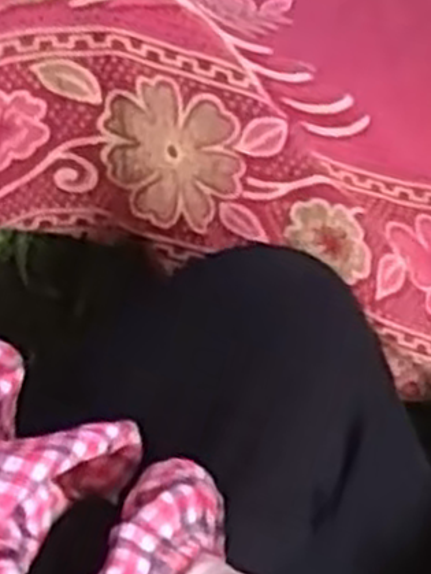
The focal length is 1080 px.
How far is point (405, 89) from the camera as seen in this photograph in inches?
28.95

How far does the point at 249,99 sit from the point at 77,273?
0.15 meters

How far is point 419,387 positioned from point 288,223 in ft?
0.51

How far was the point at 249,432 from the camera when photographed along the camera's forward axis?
26.48 inches

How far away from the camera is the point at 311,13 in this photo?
0.79 metres

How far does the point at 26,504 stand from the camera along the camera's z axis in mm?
355

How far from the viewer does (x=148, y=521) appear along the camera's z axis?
35.1 cm

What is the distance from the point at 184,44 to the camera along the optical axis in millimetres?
609

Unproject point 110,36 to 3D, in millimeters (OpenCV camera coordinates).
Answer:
(-58, -139, 592)

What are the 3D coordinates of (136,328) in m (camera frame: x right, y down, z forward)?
(-0.048, 0.025, 0.664)

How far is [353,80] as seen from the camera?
2.401 feet

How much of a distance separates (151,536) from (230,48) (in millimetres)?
364

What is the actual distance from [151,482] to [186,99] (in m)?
0.30

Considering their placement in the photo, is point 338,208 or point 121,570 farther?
point 338,208

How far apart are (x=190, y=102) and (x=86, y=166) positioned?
0.230 ft

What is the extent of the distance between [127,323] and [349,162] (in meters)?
0.18

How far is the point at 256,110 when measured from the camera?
2.057 ft

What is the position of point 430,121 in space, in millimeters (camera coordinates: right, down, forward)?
(145, -112, 730)

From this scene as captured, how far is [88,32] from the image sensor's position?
1.934ft

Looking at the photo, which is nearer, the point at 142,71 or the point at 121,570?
the point at 121,570
